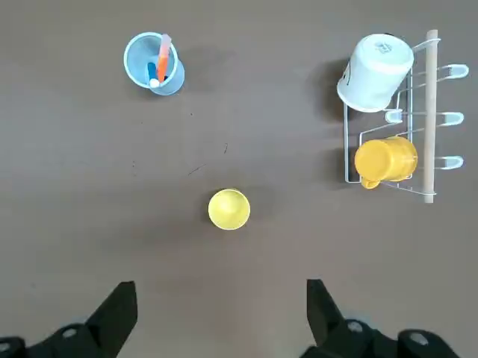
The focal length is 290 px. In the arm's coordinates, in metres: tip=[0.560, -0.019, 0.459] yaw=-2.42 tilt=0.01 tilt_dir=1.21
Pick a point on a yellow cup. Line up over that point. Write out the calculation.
Yellow cup: pixel (389, 159)
Where the gripper would land: (239, 180)
Offset right in the picture ≈ 0.231 m
Offset up in the picture ≈ 0.048 m
Picture right, in the arm's axes = (cos(yaw), sin(yaw)) = (cos(-2.42), sin(-2.42)) = (-0.751, -0.661)
Picture up, in the arm's axes = (-sin(yaw), cos(yaw)) = (0.661, -0.751)
Move = offset right × picture right + offset up × picture up = 0.231 × (-0.751, -0.661) + 0.048 × (0.661, -0.751) = (-0.142, -0.189) m
New position = tip + move = (0.560, -0.019) + (-0.142, -0.189) = (0.418, -0.208) m
Length of the move = √((-0.142)² + (-0.189)²) = 0.236 m
Lined up already (within 0.02 m)? 0.236 ≥ 0.02, so no
